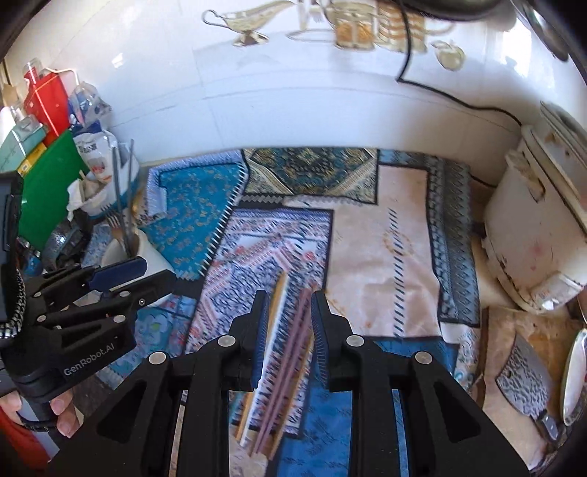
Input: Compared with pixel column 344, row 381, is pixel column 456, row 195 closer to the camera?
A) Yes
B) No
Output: B
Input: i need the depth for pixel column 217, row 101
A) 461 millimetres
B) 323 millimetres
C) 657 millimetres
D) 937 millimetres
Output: B
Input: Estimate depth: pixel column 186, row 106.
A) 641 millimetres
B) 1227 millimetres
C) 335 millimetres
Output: C
